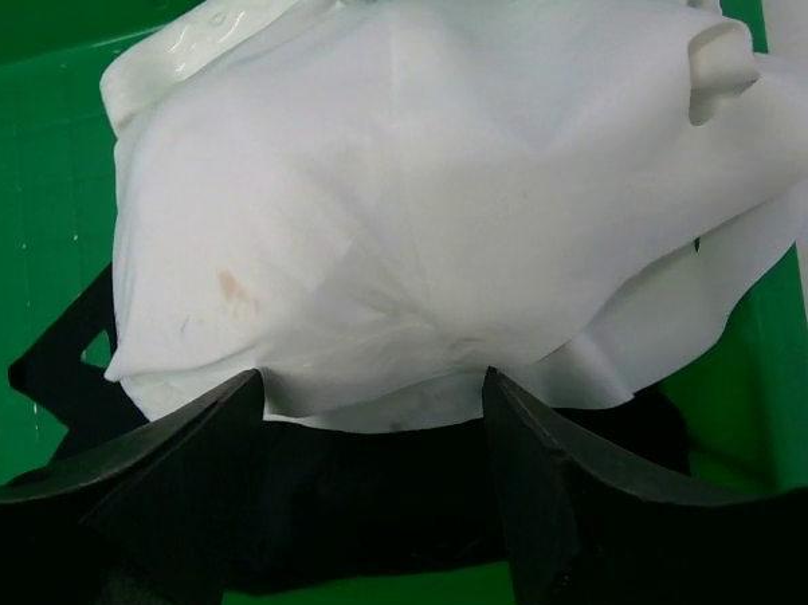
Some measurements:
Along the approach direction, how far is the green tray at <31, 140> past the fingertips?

The green tray at <31, 140> lies ahead of the gripper tips, along the gripper axis, by 11.9 centimeters.

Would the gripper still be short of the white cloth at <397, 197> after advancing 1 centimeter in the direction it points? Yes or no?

yes

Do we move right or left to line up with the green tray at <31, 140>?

The green tray at <31, 140> lies to the gripper's left.

